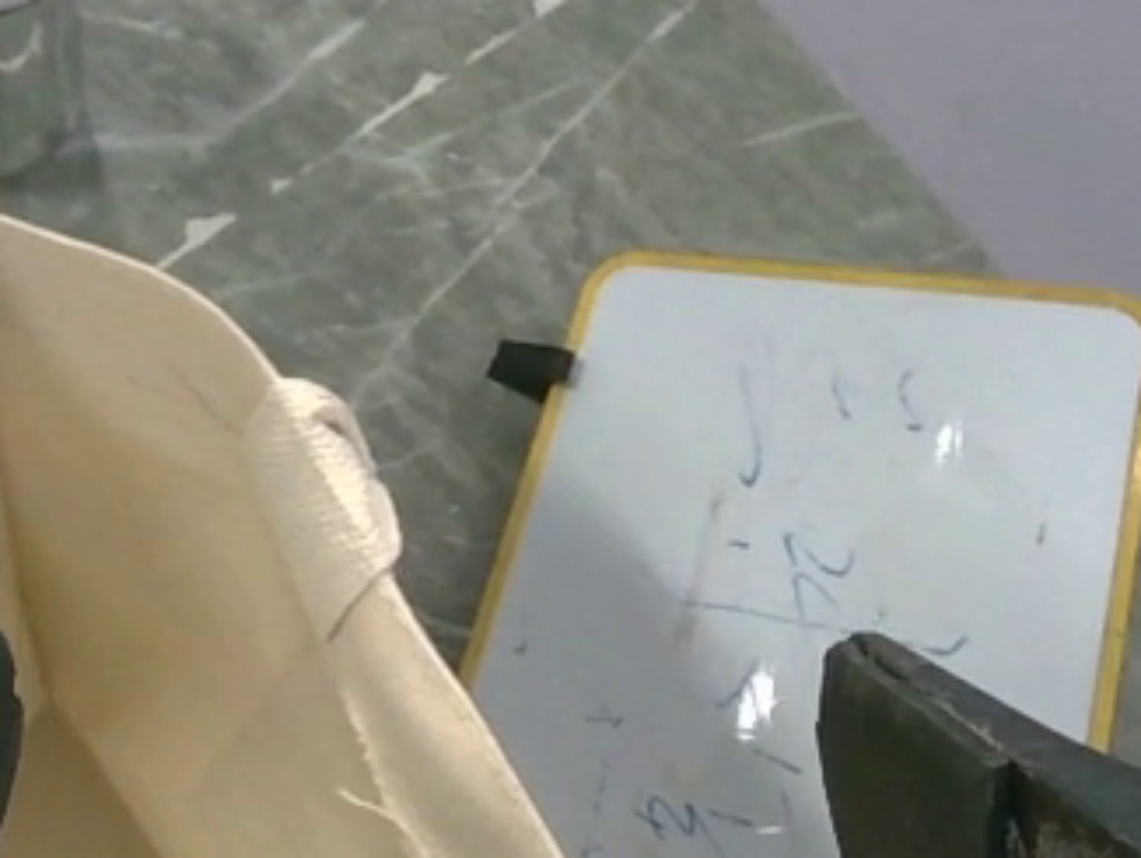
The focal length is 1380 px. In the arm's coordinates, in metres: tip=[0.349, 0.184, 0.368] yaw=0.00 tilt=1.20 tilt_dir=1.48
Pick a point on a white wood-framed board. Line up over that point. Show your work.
White wood-framed board: pixel (691, 656)
Spot straight below the gripper: (258, 813)
Gap right in the image ≈ 0.149 m
Gap up in the image ≈ 0.059 m
Image right, in the arm's axes = (cos(yaw), sin(yaw)) = (cos(0.00), sin(0.00)) = (1.000, 0.000)
Image up, in the arm's axes = (-sin(yaw), cos(yaw)) = (0.000, 1.000)
Move = gap right · image right + gap up · image up = 0.149 · (1.000, 0.000) + 0.059 · (0.000, 1.000) = (0.149, 0.059) m
Target = tip + move = (0.349, 0.184) + (0.149, 0.059) = (0.498, 0.243) m
Length of the move = √(0.149² + 0.059²) = 0.160 m
Lined up already (within 0.02 m)? 0.160 ≥ 0.02, so no
